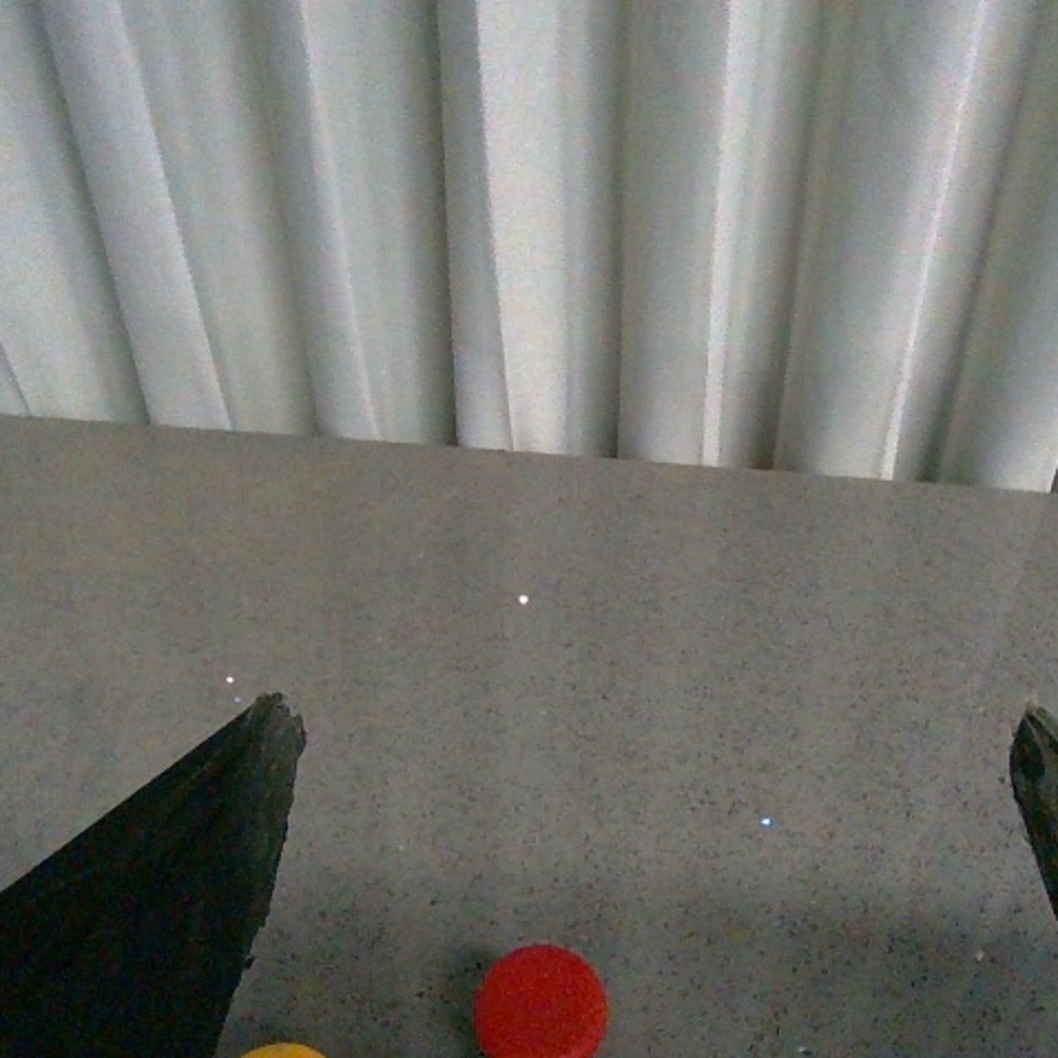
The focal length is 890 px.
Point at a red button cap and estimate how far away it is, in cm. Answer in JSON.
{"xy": [541, 1003], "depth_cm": 25.0}
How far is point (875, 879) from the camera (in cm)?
36.2
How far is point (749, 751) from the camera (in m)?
0.428
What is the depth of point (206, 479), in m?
0.691
